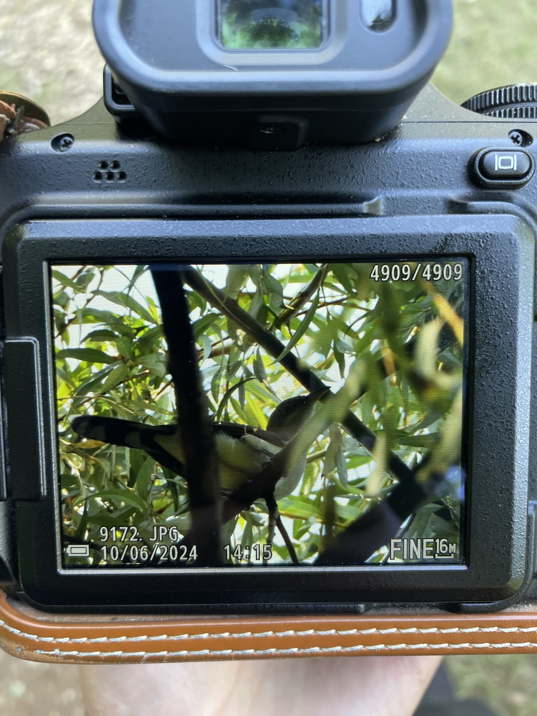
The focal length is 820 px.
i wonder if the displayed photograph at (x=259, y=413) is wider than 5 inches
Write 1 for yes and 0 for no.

0

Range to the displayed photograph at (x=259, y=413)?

5.2 inches

